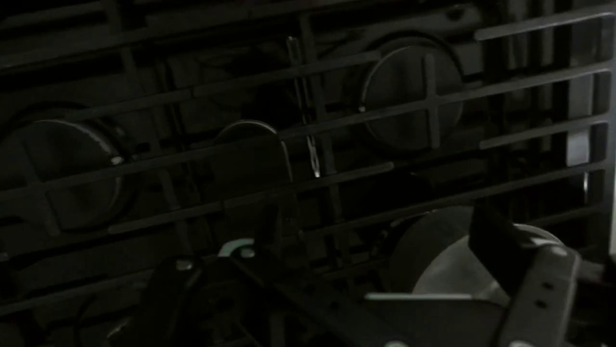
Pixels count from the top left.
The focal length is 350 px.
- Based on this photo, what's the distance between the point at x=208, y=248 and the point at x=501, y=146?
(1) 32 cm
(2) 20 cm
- 1
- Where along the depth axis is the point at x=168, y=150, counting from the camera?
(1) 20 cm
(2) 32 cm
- 2
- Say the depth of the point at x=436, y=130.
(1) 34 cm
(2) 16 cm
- 1
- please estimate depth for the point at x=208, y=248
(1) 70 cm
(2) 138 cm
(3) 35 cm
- 3
